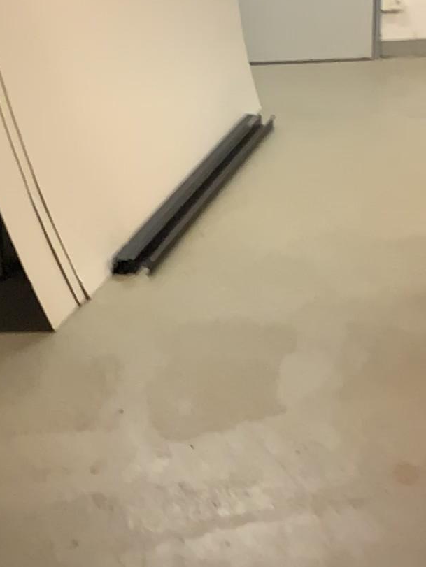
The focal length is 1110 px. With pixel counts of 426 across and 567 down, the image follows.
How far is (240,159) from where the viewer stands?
4.94 metres

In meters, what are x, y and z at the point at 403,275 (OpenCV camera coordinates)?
(0.63, -0.03, 3.75)

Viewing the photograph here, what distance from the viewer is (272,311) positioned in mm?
3524

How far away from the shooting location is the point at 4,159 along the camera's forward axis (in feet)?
11.2

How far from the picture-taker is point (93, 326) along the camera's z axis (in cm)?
346

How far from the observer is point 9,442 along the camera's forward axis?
283 cm

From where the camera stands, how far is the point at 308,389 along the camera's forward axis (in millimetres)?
3056

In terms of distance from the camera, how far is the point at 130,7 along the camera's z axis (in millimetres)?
4432

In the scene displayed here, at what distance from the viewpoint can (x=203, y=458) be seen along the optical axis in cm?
275

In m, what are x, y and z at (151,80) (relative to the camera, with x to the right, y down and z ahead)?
(-0.25, -0.84, 4.55)

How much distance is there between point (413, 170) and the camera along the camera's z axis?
4765 millimetres
